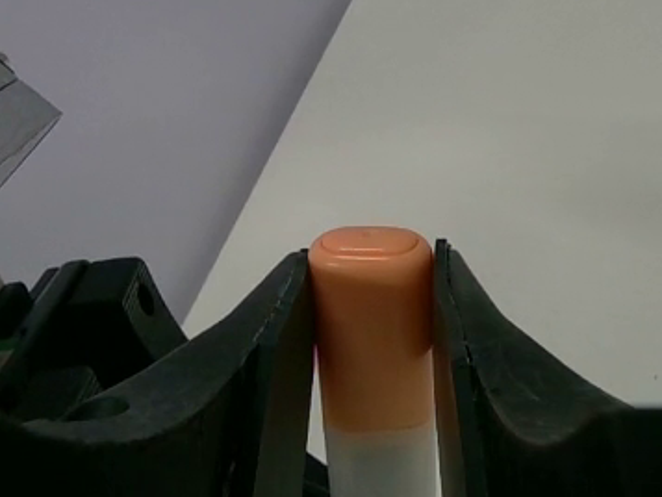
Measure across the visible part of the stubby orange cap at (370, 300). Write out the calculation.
True size: about 4.1 cm
Endpoints: (369, 227), (372, 431)
Size in the image = sqrt((372 - 369)^2 + (431 - 227)^2) = 204 px
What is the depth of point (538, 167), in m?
0.394
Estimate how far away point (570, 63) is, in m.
0.412
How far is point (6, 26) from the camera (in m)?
0.546
